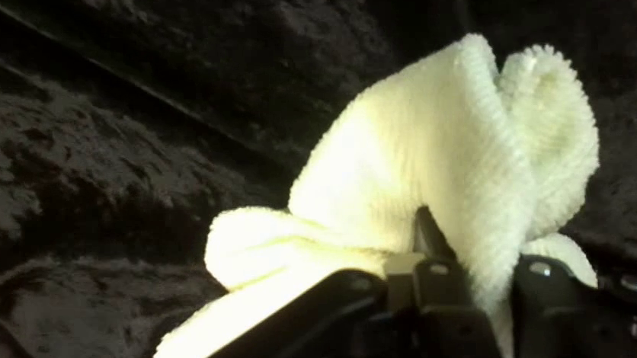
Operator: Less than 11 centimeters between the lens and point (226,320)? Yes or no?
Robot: No
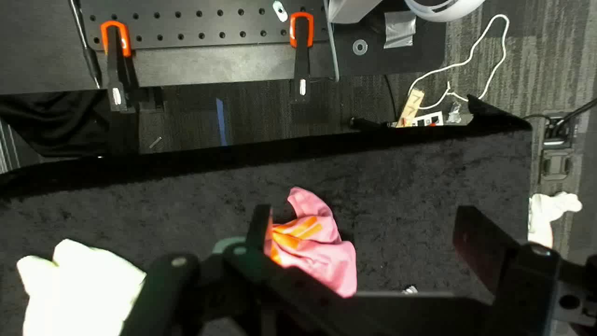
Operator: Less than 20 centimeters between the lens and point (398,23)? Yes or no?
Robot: No
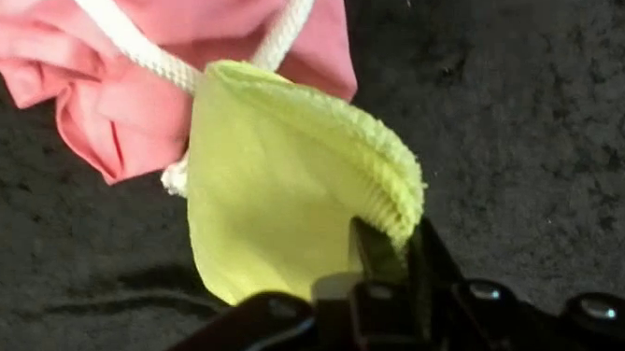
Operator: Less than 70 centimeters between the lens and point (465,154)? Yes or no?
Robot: Yes
